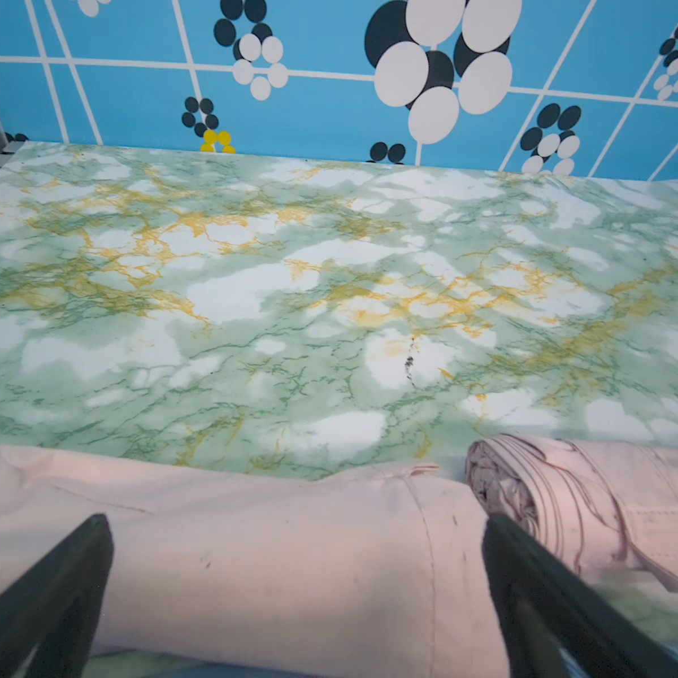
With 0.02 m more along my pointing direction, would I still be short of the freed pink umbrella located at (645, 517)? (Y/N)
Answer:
Y
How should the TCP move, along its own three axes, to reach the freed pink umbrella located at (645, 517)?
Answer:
right 132 mm, down 38 mm, forward 32 mm
